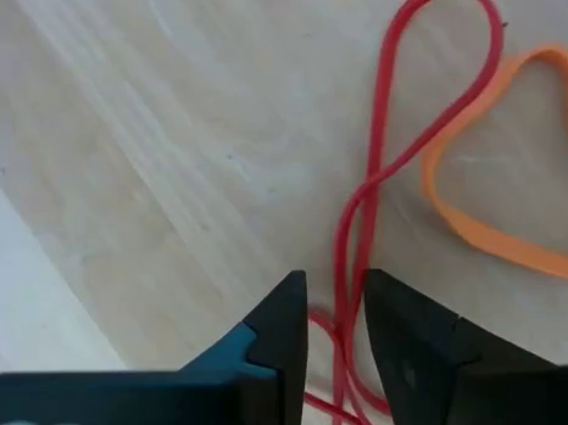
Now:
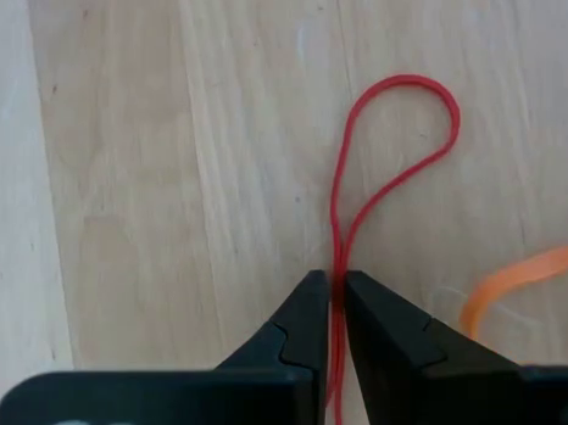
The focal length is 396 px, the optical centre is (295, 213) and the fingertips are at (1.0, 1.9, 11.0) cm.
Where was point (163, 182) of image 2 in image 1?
[122, 203]
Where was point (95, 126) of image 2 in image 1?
[46, 183]
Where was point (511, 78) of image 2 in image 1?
out of view
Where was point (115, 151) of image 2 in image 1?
[72, 196]
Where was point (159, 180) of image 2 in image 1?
[118, 204]
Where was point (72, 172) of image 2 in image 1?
[50, 229]
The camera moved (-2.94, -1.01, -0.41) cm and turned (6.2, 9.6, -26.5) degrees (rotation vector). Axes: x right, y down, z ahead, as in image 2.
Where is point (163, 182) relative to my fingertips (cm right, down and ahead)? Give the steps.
Match in image 1: (122, 203)
Lens distortion: small
With the camera's turn undone = (122, 203) rotated by (-6.2, -9.6, 26.5) degrees = (56, 147)
Disparity in x = 56 - 163 = -107 px
Pixels from centre = 56 - 295 = -239 px
Depth = (focal length × move right - pixels from centre × move ahead) / disparity = (396 × (-2.94) - (-239) × (-0.41)) / (-107) = (-1164.24 - 97.99) / (-107) = -1262.23 / (-107) = 11.8 cm
Right of the camera = (x - centre x) × depth / focal length = (163 - 295) × 11.8 / 396 = -3.9 cm
Down from the camera = (y - centre y) × depth / focal length = (182 - 213) × 11.8 / 396 = -0.9 cm
Offset = (right, down, depth) - fingertips = (-3.9, -0.9, 11.8) - (1.0, 1.9, 11.0) = (-4.9, -2.8, 0.8) cm
Between the fingers? no
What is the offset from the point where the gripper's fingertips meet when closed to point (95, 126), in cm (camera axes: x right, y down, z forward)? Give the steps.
Match in image 1: (46, 183)
Lens distortion: small
With the camera's turn undone = (46, 183) rotated by (-6.2, -9.6, 26.5) degrees = (-14, 88)
Disparity in x = -14 - 95 = -109 px
Pixels from centre = -14 - 295 = -309 px
Depth = (focal length × move right - pixels from centre × move ahead) / disparity = (396 × (-2.94) - (-309) × (-0.41)) / (-109) = (-1164.24 - 126.69) / (-109) = -1290.93 / (-109) = 11.8 cm
Right of the camera = (x - centre x) × depth / focal length = (95 - 295) × 11.8 / 396 = -6.0 cm
Down from the camera = (y - centre y) × depth / focal length = (126 - 213) × 11.8 / 396 = -2.6 cm
Offset = (right, down, depth) - fingertips = (-6.0, -2.6, 11.8) - (1.0, 1.9, 11.0) = (-7.0, -4.5, 0.8) cm
Between the fingers? no
